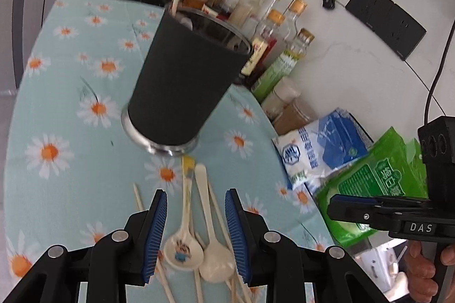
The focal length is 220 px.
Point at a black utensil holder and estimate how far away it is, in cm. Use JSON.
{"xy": [186, 82], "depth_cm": 21.0}
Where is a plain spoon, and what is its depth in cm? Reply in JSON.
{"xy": [214, 255], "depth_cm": 21.4}
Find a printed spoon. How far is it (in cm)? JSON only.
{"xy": [184, 244], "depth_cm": 22.0}
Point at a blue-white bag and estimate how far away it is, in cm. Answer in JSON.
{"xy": [320, 142], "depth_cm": 36.3}
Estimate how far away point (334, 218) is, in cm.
16.3
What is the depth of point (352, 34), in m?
0.33
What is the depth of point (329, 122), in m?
0.36
